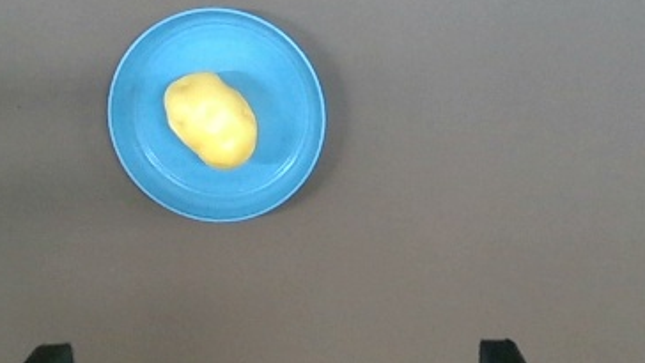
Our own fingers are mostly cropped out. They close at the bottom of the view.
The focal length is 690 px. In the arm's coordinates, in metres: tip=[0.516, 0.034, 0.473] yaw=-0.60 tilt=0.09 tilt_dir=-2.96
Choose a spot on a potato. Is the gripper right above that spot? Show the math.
Potato: pixel (213, 117)
Spot straight below the gripper: (339, 76)
Error right in the image ≈ -0.104 m
Error up in the image ≈ -0.025 m
Image right, in the arm's axes = (cos(yaw), sin(yaw)) = (cos(-0.60), sin(-0.60)) = (0.825, -0.565)
Image up, in the arm's axes = (-sin(yaw), cos(yaw)) = (0.565, 0.825)
Move = error right × image right + error up × image up = -0.104 × (0.825, -0.565) + (-0.025) × (0.565, 0.825) = (-0.100, 0.038) m
Target = tip + move = (0.516, 0.034) + (-0.100, 0.038) = (0.416, 0.072) m
Length of the move = √((-0.100)² + 0.038²) = 0.107 m
Lined up (within 0.02 m)? 0.107 ≥ 0.02, so no
